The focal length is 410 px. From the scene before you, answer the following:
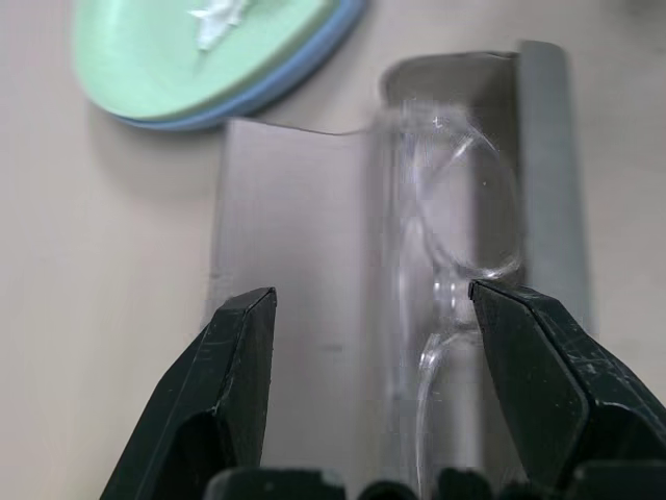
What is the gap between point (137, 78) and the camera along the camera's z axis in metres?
0.231

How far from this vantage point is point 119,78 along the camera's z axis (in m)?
0.235

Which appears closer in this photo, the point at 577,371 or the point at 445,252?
the point at 577,371

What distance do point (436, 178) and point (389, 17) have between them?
0.286 feet

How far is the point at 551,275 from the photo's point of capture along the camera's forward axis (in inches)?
4.61

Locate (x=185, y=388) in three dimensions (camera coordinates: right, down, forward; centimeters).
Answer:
(-2.3, 2.1, 6.3)

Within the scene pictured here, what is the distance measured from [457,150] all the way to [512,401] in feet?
0.308

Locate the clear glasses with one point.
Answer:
[459, 241]

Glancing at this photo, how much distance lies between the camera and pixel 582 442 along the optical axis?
0.062 metres

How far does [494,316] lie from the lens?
0.092 m

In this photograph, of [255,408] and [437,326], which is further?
[437,326]

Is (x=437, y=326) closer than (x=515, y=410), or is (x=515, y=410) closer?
(x=515, y=410)

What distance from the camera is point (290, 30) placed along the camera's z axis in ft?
0.580

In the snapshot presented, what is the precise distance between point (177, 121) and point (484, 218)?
0.493ft

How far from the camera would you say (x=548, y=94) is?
132 millimetres

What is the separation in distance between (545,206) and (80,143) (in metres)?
0.251

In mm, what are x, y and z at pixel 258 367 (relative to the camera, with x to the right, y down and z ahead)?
(-15, 23, 80)

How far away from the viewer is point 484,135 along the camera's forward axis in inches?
5.75
